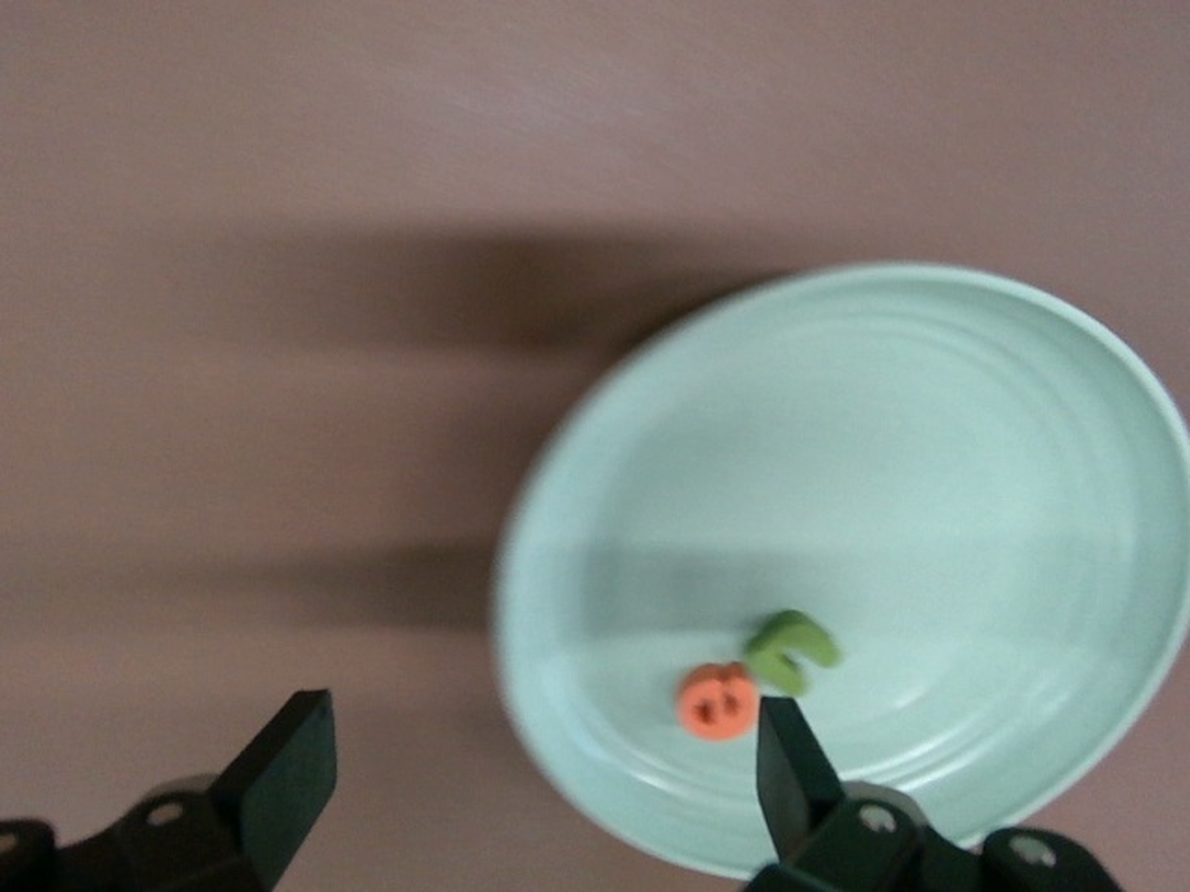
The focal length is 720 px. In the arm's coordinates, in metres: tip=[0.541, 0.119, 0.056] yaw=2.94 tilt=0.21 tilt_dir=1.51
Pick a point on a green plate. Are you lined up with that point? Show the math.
Green plate: at (928, 428)
Spot straight below the gripper: (555, 602)
Error right in the picture ≈ 0.109 m
Error up in the picture ≈ 0.048 m
Picture right, in the arm's axes = (cos(yaw), sin(yaw)) = (cos(2.94), sin(2.94)) = (-0.980, 0.200)
Picture up, in the arm's axes = (-sin(yaw), cos(yaw)) = (-0.200, -0.980)
Move = error right * picture right + error up * picture up = 0.109 * (-0.980, 0.200) + 0.048 * (-0.200, -0.980) = (-0.116, -0.025) m
New position = tip + move = (0.541, 0.119) + (-0.116, -0.025) = (0.425, 0.094) m
Length of the move = sqrt((-0.116)^2 + (-0.025)^2) = 0.119 m
Lined up (within 0.02 m)? 0.119 >= 0.02, so no
